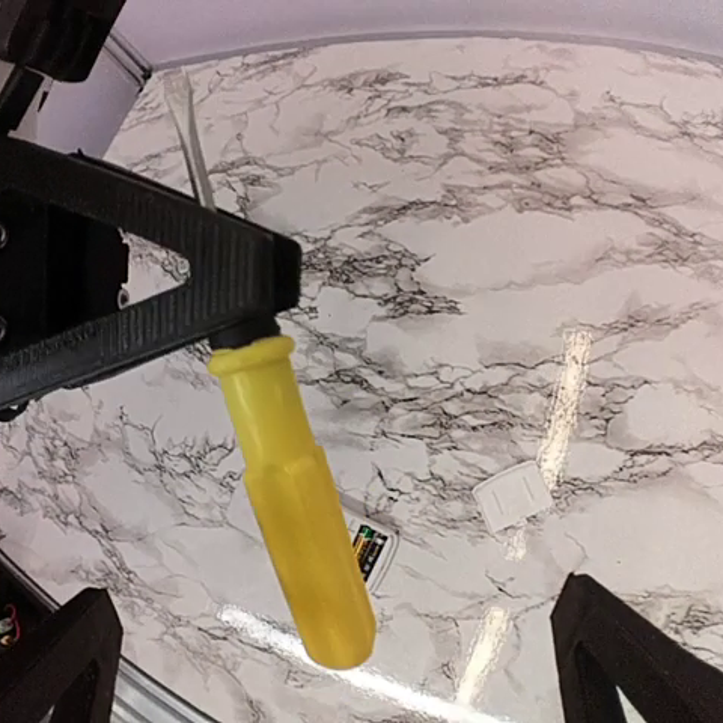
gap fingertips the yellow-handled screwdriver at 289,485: 29 mm
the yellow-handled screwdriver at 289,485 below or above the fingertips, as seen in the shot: above
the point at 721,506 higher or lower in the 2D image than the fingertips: higher
